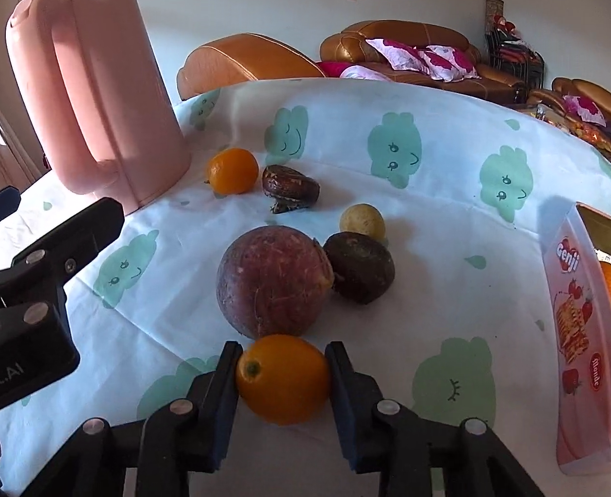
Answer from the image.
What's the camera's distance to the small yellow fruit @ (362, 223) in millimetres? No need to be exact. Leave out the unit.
163
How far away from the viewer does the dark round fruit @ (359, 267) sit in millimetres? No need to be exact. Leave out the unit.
138
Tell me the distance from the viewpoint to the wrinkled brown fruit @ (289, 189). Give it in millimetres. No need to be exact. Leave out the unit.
189
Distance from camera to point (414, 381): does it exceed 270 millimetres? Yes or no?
no
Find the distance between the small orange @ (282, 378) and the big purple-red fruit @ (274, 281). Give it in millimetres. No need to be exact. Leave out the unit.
36
